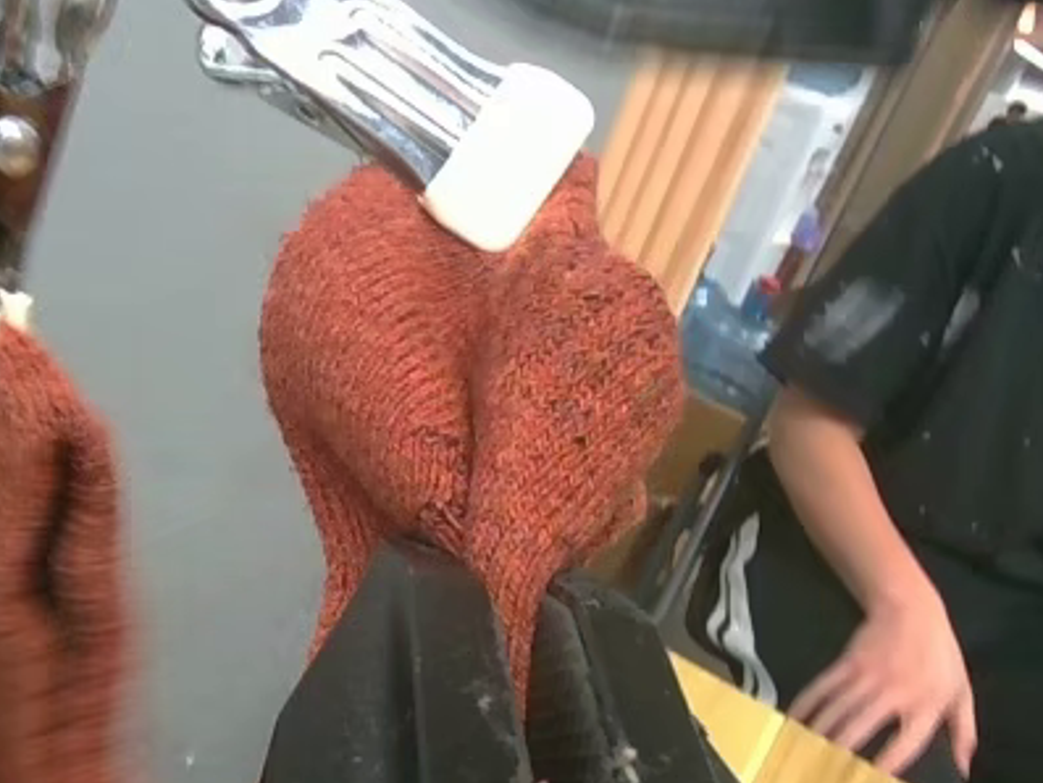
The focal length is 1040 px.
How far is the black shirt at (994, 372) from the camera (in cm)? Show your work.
Real span ≈ 37.3 cm
Edges: (994, 132), (994, 574)
Apparent span = 574 - 132 = 442 px
Depth = focal length · real span / apparent span = 1040 · 37.3 / 442 = 87.8 cm
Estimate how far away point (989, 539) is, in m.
0.89
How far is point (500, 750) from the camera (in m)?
0.06
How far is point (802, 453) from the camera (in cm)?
91.7
